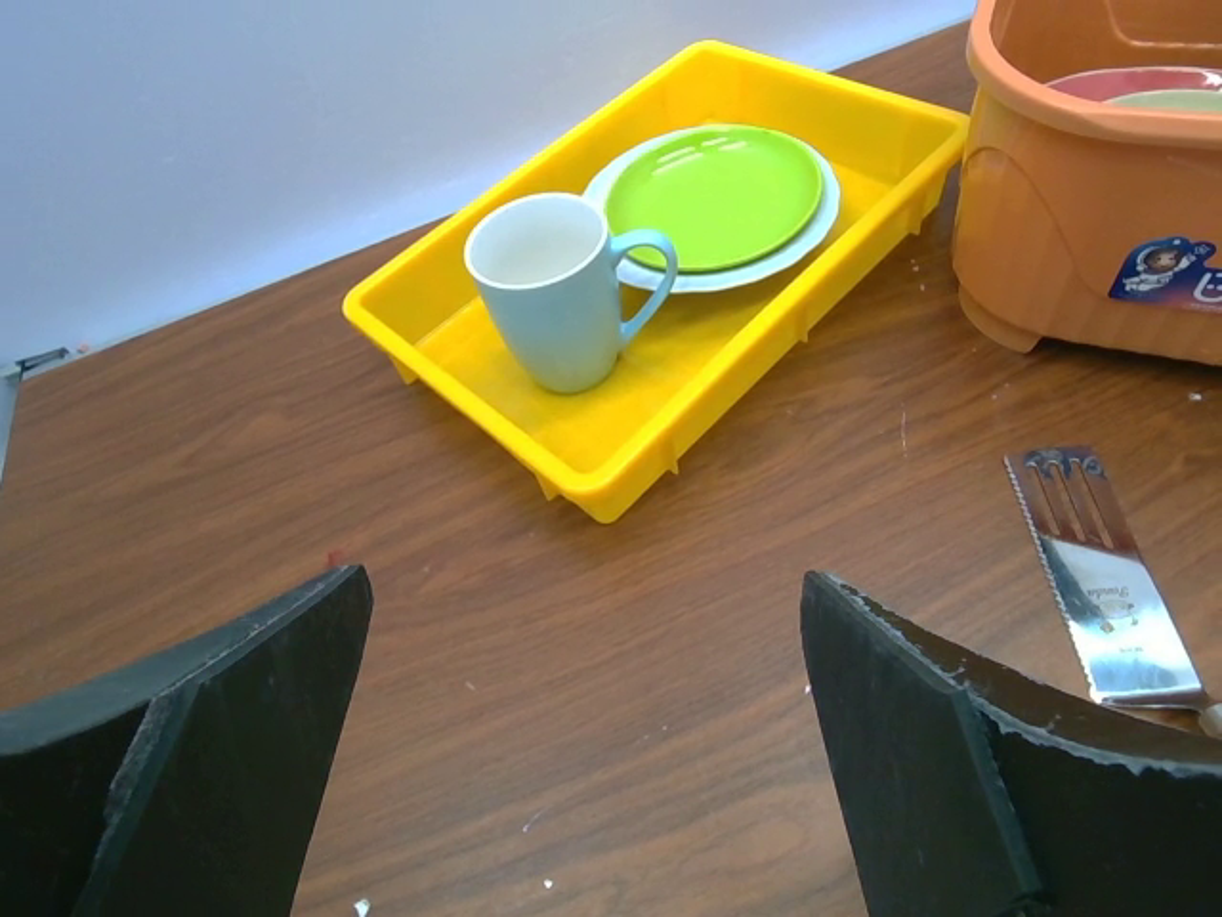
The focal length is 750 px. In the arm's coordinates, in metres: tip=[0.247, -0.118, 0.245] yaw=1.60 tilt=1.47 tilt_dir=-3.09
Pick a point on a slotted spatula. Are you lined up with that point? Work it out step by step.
Slotted spatula: at (1114, 610)
Going straight down, the gripper lands at: (698, 817)
Gap right in the image ≈ 0.204 m
Gap up in the image ≈ 0.082 m
Image right, in the arm's axes = (cos(yaw), sin(yaw)) = (cos(1.60), sin(1.60)) = (-0.029, 1.000)
Image up, in the arm's axes = (-sin(yaw), cos(yaw)) = (-1.000, -0.029)
Move = gap right · image right + gap up · image up = 0.204 · (-0.029, 1.000) + 0.082 · (-1.000, -0.029) = (-0.088, 0.202) m
Target = tip + move = (0.247, -0.118) + (-0.088, 0.202) = (0.159, 0.084) m
Distance to move = √((-0.088)² + 0.202²) = 0.220 m
Lined up (within 0.02 m)? 0.220 ≥ 0.02, so no
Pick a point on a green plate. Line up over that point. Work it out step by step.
Green plate: at (732, 191)
Going straight down, the gripper lands at: (698, 817)
Gap right in the image ≈ 0.053 m
Gap up in the image ≈ 0.388 m
Image right, in the arm's axes = (cos(yaw), sin(yaw)) = (cos(1.60), sin(1.60)) = (-0.029, 1.000)
Image up, in the arm's axes = (-sin(yaw), cos(yaw)) = (-1.000, -0.029)
Move = gap right · image right + gap up · image up = 0.053 · (-0.029, 1.000) + 0.388 · (-1.000, -0.029) = (-0.390, 0.042) m
Target = tip + move = (0.247, -0.118) + (-0.390, 0.042) = (-0.143, -0.076) m
Distance to move = √((-0.390)² + 0.042²) = 0.392 m
Lined up before moving (within 0.02 m)? 0.392 ≥ 0.02, so no
